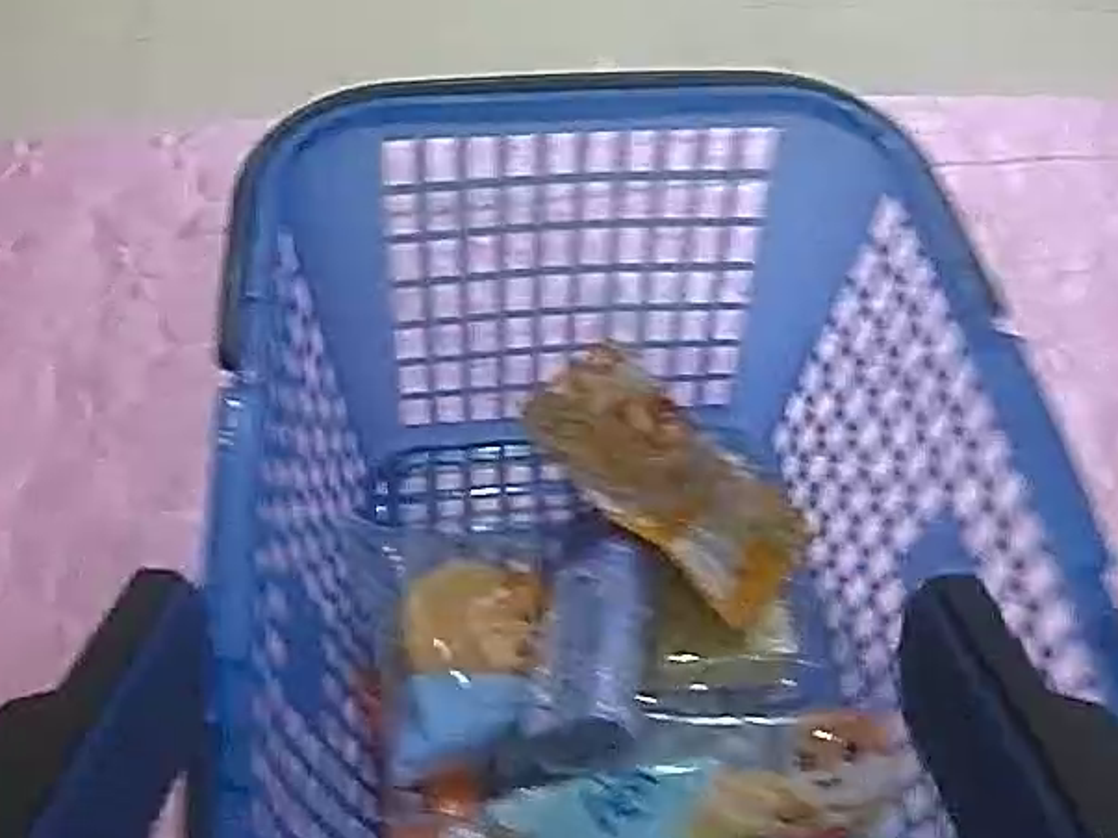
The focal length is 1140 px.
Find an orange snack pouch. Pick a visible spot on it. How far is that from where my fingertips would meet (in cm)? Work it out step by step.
Where the fingertips would meet: at (545, 577), depth ≈ 13.1 cm
Orange snack pouch: at (670, 492), depth ≈ 32.0 cm
Ahead = object depth − fingertip depth = 32.0 − 13.1 = 18.9 cm
Right of the fingertips ≈ 3.5 cm
Down from the fingertips ≈ 2.6 cm
Distance = √(ahead² + right² + down²) = √(18.9² + 3.5² + 2.6²) = 19.4 cm
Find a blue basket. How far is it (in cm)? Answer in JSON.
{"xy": [271, 371], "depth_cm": 24.4}
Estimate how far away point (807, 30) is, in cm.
136.0
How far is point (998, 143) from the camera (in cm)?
50.5
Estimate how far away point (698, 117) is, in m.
0.310
